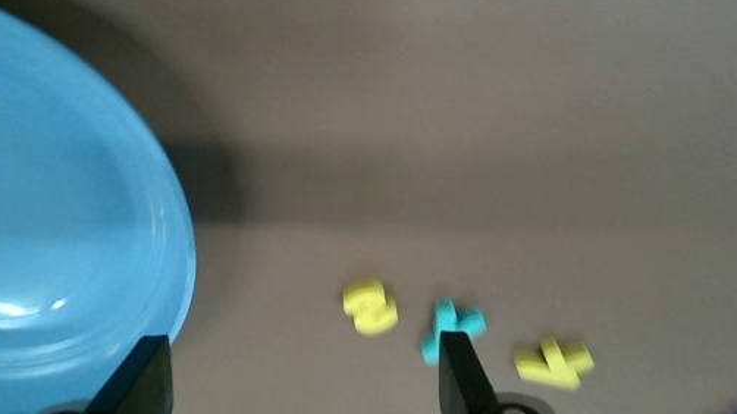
> Check whether the blue plate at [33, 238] sits less than 30 centimetres away from the jaw tips. (yes/no)
Yes
